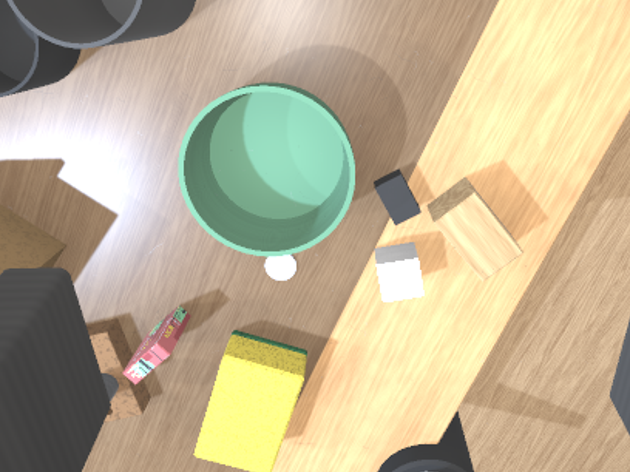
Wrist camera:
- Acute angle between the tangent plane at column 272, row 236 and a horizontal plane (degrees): 85
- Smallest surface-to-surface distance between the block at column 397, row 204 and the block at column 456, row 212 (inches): 0.2
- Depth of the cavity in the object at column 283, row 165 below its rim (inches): 2.0
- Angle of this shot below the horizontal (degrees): 68
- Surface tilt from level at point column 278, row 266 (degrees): 0
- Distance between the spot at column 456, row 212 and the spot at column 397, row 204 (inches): 1.7
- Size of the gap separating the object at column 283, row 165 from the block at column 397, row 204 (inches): 0.8
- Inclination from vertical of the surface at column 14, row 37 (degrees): 90
